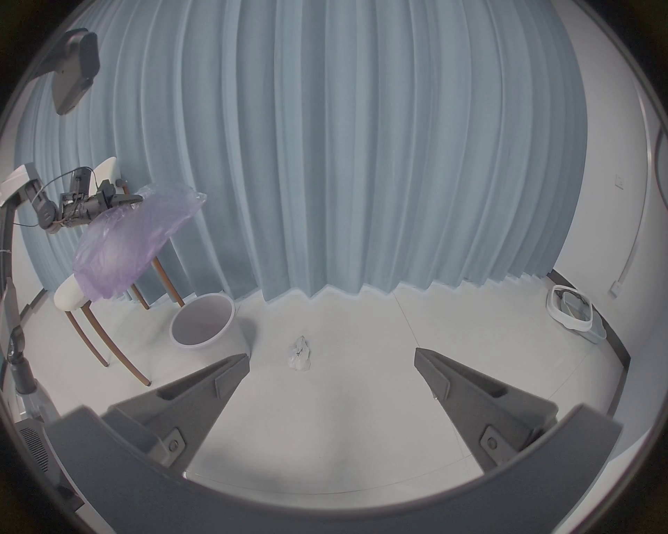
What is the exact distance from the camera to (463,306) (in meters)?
0.774

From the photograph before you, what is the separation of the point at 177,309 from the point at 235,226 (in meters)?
0.591

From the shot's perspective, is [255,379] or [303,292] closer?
[255,379]

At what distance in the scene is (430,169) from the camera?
0.587 m

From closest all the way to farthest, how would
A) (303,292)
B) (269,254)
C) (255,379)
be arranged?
(255,379) < (269,254) < (303,292)

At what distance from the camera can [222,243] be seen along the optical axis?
683 mm

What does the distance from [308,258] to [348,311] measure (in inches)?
11.67

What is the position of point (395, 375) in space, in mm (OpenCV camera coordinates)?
(210, 368, 548)

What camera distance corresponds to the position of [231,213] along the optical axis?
669mm

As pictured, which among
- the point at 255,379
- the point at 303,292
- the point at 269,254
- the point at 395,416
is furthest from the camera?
the point at 303,292

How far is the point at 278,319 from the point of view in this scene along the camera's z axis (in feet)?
2.520

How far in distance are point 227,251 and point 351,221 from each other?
539mm

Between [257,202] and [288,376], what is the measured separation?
62.6cm

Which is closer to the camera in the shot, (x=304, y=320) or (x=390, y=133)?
(x=390, y=133)

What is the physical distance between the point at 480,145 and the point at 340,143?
560 millimetres

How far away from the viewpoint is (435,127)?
1.620ft

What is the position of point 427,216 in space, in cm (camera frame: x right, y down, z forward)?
(39.1, -21.5, 69.1)

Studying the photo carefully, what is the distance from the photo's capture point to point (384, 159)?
56.1cm

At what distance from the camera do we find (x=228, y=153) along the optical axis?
556 millimetres

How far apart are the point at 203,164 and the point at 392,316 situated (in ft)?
3.179

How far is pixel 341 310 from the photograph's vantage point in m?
0.803

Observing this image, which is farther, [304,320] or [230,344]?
[304,320]

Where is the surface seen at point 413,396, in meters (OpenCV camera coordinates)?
(0.254, 0.413, 0.480)
